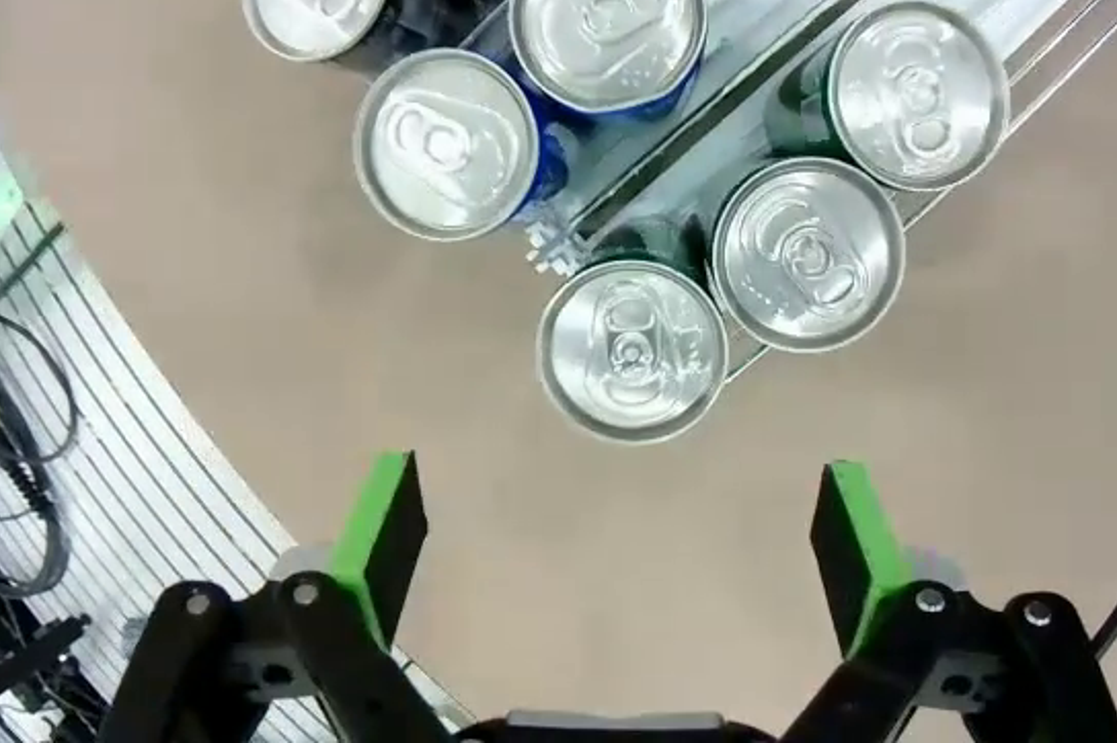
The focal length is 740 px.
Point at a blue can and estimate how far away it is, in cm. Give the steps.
Position in the image: (604, 9)
Endpoints: (508, 21), (707, 21)
Apparent size = 707 − 508 = 199 px
Physical size ≈ 5.2 cm
Depth = focal length × physical size ÷ apparent size = 740 × 5.2 ÷ 199 = 19.3 cm
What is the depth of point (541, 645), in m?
0.375
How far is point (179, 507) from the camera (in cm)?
54.0
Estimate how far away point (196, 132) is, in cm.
34.9
